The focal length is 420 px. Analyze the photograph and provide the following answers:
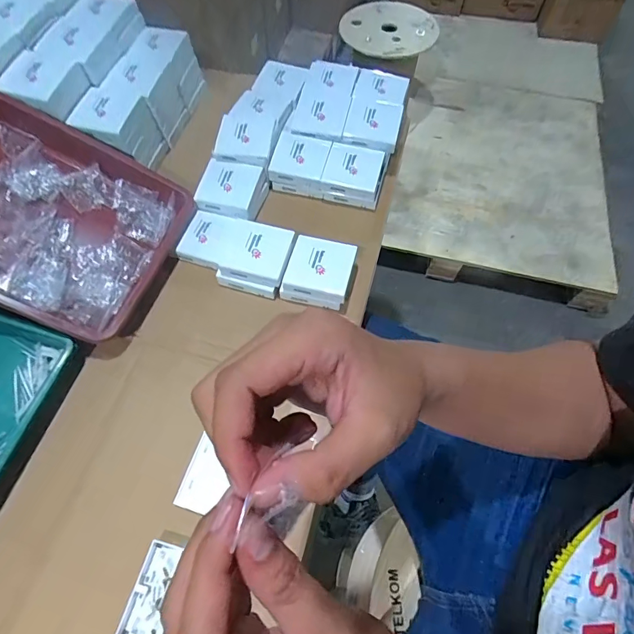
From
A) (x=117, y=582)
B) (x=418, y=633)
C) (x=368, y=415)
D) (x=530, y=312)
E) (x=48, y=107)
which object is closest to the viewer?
(x=368, y=415)

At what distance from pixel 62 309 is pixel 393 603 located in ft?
1.79

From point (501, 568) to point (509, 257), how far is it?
1.25 meters

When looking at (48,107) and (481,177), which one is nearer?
(48,107)

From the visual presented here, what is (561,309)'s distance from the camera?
4.796 ft

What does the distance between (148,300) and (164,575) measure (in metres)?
0.34

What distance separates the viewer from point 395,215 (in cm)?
146.6

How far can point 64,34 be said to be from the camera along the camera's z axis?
602mm

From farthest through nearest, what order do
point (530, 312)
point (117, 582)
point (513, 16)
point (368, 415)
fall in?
point (513, 16) > point (530, 312) > point (117, 582) > point (368, 415)

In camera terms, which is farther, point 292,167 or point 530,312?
point 530,312

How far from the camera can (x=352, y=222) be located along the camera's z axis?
2.212 ft

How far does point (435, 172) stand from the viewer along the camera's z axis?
1504mm

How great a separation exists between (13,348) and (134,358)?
0.14m

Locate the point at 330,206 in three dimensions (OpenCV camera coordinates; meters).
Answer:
(0.021, -0.177, 0.664)

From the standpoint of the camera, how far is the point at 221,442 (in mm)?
171

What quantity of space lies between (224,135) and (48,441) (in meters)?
0.49

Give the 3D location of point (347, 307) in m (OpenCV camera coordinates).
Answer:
(0.041, -0.013, 0.563)

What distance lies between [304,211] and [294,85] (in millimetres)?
204

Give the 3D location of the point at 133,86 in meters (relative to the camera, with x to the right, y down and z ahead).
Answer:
(-0.279, -0.349, 0.629)

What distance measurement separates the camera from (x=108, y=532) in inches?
20.54

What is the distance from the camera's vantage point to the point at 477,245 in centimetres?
144.5

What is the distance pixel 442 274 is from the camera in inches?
56.80
